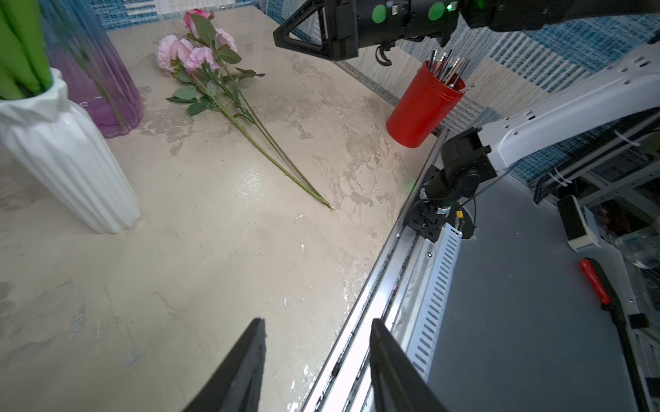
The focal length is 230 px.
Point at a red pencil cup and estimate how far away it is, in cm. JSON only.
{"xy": [429, 99], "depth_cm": 49.5}
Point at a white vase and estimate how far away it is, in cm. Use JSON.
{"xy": [51, 136], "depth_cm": 18.3}
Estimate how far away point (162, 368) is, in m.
0.245
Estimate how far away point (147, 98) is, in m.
0.429
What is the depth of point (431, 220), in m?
0.452
